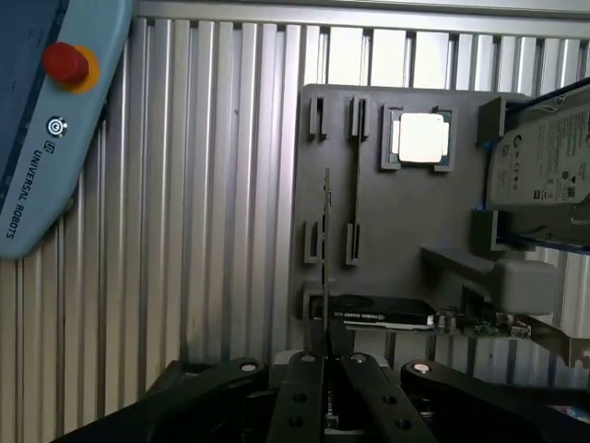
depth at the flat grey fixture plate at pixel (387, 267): 33 cm.
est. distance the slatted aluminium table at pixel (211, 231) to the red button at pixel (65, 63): 17 cm.
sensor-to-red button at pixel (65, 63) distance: 27 cm.
